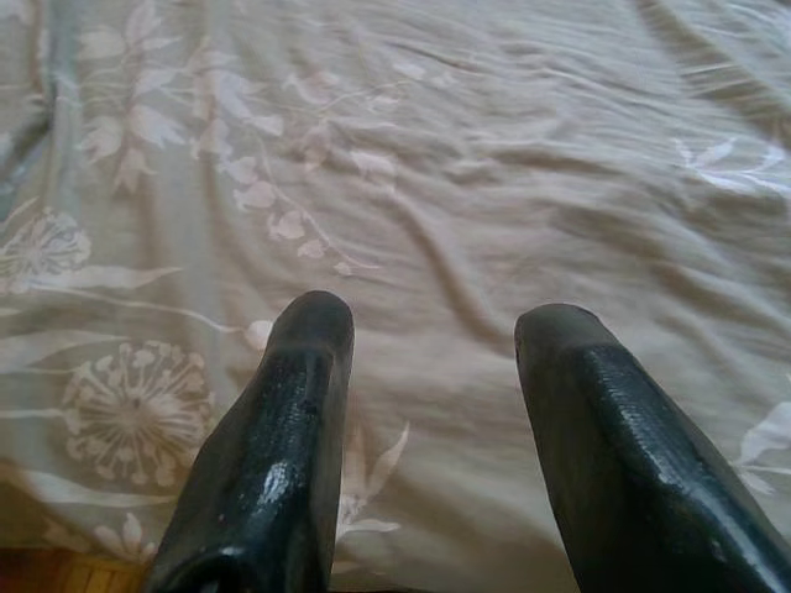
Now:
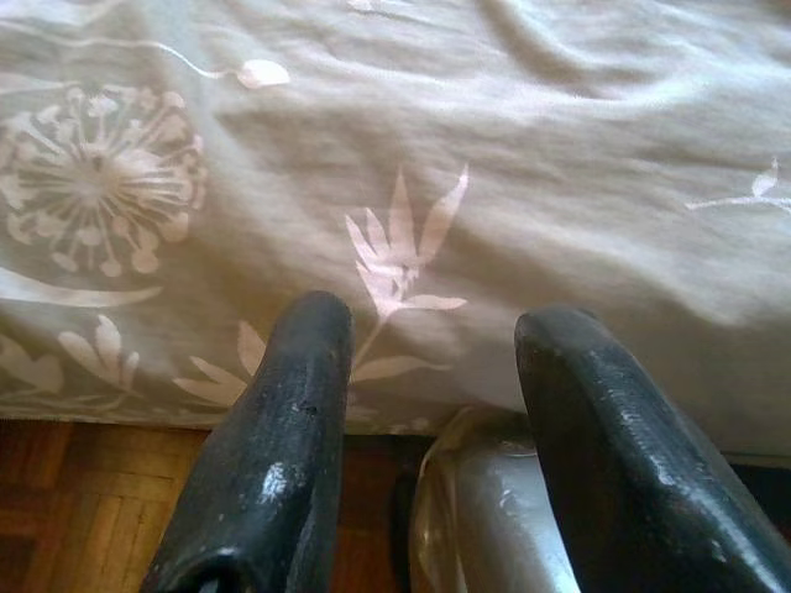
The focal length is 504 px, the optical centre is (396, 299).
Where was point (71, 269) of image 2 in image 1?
[109, 478]
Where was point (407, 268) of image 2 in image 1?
[358, 498]
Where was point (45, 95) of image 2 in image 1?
[102, 347]
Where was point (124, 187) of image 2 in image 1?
[154, 423]
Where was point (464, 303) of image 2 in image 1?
[398, 527]
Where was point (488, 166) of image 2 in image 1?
[424, 423]
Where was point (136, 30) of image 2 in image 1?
[173, 299]
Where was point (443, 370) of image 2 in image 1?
[379, 573]
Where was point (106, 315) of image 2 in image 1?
[132, 513]
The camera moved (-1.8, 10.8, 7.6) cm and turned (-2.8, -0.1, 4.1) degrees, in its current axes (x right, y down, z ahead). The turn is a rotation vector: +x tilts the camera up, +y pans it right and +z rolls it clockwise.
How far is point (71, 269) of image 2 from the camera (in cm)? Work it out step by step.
Same point in image 1: (109, 478)
Lens distortion: small
Corrected for the turn = (109, 478) rotated by (2.8, 0.1, -4.1) degrees = (127, 470)
Parallax in y = 470 - 269 = 201 px
Pixels from centre = 470 - 299 = 171 px
Depth = (focal length * move down - pixels from centre * move ahead) / parallax = (504 * 10.8 - 171 * 7.6) / 201 = (5443.2 - 1299.6) / 201 = 4143.6 / 201 = 20.6 cm
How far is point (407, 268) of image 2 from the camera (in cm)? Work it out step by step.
Same point in image 1: (358, 498)
Lens distortion: small
Corrected for the turn = (358, 498) rotated by (2.8, 0.1, -4.1) degrees = (373, 472)
Parallax in y = 472 - 268 = 204 px
Pixels from centre = 472 - 299 = 173 px
Depth = (focal length * move down - pixels from centre * move ahead) / parallax = (504 * 10.8 - 173 * 7.6) / 204 = (5443.2 - 1314.8) / 204 = 4128.4 / 204 = 20.2 cm
